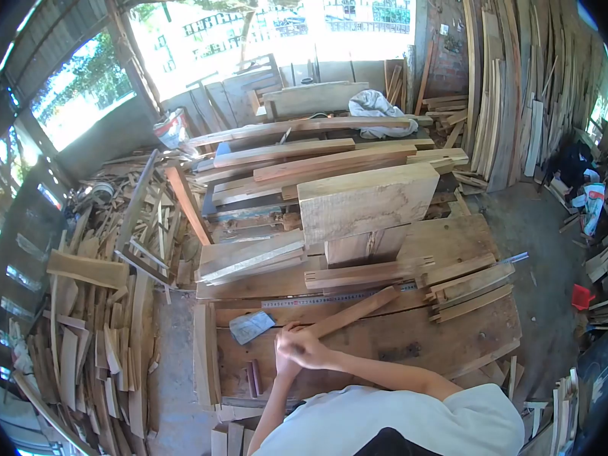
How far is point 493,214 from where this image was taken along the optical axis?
1.646 metres

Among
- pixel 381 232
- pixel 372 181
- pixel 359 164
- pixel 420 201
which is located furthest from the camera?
pixel 359 164

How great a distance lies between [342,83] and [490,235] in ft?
3.151

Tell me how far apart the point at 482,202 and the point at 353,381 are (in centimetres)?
210.5

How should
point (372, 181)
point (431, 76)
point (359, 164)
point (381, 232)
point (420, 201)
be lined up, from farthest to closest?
point (431, 76), point (359, 164), point (381, 232), point (420, 201), point (372, 181)

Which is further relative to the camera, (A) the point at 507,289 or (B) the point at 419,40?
(B) the point at 419,40

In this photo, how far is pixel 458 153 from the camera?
91.3 cm

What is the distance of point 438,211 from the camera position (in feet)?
2.954

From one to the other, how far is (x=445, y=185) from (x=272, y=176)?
2.396 feet

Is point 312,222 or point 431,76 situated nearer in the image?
point 312,222

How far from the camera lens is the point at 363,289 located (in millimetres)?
600

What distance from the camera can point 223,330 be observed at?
59.9 cm

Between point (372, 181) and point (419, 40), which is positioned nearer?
point (372, 181)

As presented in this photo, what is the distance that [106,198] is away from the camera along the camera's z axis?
2.210 m

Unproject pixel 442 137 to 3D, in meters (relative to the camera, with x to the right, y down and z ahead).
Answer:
(1.545, -1.002, 2.119)

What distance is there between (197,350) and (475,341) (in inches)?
30.38

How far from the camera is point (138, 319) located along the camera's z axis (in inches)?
57.11

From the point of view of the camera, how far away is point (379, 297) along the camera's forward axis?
56.6 cm

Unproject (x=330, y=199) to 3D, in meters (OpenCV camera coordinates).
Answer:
(0.042, -0.046, 0.377)

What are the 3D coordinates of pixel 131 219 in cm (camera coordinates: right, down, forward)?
(-100.6, -4.7, 108.9)

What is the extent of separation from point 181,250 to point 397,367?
1.802m

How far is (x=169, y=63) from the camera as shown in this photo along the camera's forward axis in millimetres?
4369

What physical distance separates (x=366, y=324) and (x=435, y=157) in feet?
2.563
